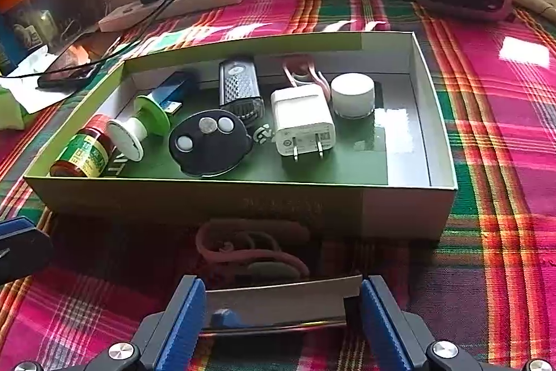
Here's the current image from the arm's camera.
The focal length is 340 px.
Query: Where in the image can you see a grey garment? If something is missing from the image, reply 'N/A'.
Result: N/A
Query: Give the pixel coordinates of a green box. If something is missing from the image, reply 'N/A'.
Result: 237,202
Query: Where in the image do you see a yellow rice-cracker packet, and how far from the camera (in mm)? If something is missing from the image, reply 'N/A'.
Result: N/A
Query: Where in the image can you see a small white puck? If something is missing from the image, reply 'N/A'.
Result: 354,95
